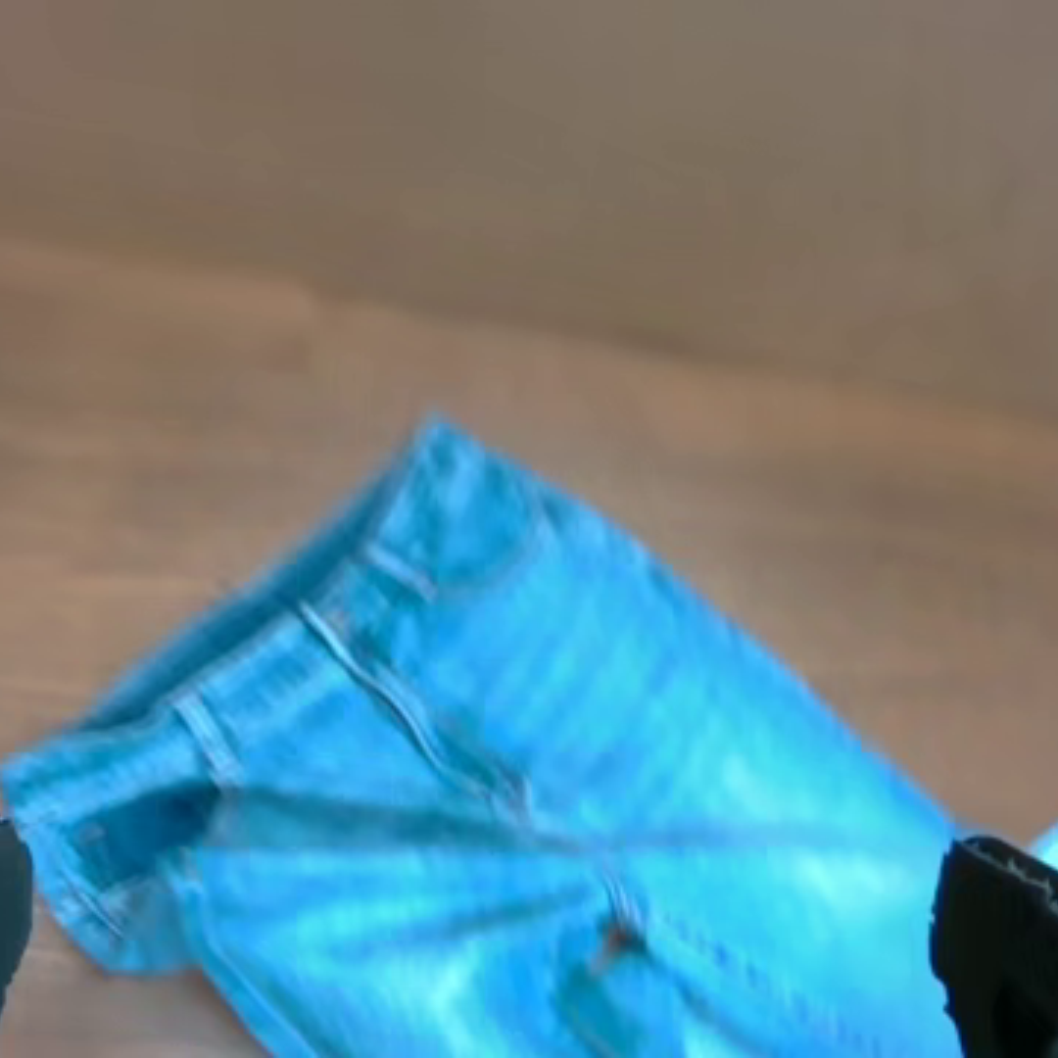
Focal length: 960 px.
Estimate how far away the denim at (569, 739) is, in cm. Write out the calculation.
True size ≈ 50.7 cm
Endpoints: (51, 739), (856, 739)
Size in pixels = 856 - 51 = 805 px
Distance = focal length · true size / size in pixels = 960 · 50.7 / 805 = 60.5 cm
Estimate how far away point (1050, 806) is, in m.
0.661
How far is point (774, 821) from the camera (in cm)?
59.5
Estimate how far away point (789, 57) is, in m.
0.543
